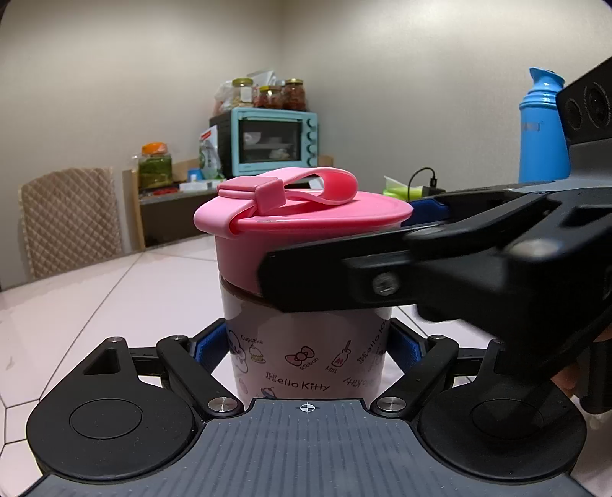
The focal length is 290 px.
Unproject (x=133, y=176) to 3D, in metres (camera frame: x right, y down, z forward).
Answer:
(-0.547, -0.242, 0.763)

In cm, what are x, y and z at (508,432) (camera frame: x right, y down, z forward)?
(4.6, 4.1, 4.3)

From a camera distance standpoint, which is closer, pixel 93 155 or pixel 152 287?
pixel 152 287

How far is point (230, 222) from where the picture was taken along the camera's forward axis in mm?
79

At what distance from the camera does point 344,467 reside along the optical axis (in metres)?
0.04

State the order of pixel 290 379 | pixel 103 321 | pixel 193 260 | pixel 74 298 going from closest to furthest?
pixel 290 379
pixel 103 321
pixel 74 298
pixel 193 260

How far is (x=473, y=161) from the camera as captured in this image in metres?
0.80

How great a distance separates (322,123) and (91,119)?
1043 mm

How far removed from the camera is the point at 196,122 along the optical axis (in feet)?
3.74

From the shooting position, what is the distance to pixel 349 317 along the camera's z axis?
0.302 feet

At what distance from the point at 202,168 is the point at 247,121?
27.1cm

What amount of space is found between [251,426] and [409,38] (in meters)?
1.21

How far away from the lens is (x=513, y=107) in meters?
0.64

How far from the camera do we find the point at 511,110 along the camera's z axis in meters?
0.65

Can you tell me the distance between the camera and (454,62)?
729mm

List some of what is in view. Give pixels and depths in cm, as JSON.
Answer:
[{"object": "teal oven", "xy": [274, 140], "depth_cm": 116.9}, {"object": "Hello Kitty bottle", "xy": [306, 359], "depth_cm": 9.4}]

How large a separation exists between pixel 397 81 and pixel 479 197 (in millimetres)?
1045

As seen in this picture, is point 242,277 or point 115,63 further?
point 115,63
